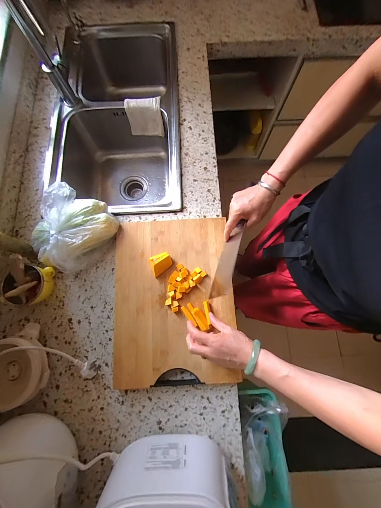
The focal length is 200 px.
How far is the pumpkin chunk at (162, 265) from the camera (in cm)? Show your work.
Edge pixels: (152, 269), (172, 261)
True size ≈ 5.5 cm
Apparent size = √((172 − 152)² + (269 − 261)²) = 22 px
Distance from the camera = focal length × true size ÷ apparent size = 200 × 5.5 ÷ 22 = 50.0 cm
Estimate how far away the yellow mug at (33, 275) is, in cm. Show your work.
Edge pixels: (2, 284), (55, 284)
True size ≈ 13.1 cm
Apparent size = 55 − 2 = 53 px
Distance from the camera = focal length × true size ÷ apparent size = 200 × 13.1 ÷ 53 = 49.4 cm
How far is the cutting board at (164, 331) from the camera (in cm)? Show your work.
Edge pixels: (148, 221), (148, 388)
True size ≈ 41.0 cm
Apparent size = 388 − 221 = 167 px
Distance from the camera = focal length × true size ÷ apparent size = 200 × 41.0 ÷ 167 = 49.1 cm
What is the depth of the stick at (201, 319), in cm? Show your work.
Edge pixels: (194, 307), (207, 331)
True size ≈ 6.2 cm
Apparent size = √((207 − 194)² + (331 − 307)²) = 27 px
Distance from the camera = focal length × true size ÷ apparent size = 200 × 6.2 ÷ 27 = 45.9 cm
